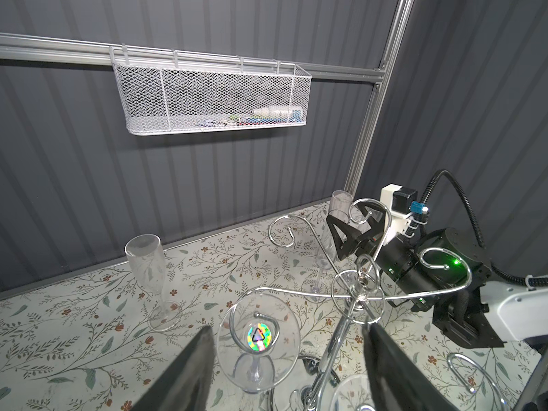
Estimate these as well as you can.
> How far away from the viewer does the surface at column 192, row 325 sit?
~528 millimetres
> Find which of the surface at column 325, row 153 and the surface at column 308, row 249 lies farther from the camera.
The surface at column 325, row 153
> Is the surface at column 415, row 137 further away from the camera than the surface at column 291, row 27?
Yes
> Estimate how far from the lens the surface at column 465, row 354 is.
~502 millimetres
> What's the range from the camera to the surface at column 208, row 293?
~592 millimetres
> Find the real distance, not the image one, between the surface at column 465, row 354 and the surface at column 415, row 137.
~584 millimetres
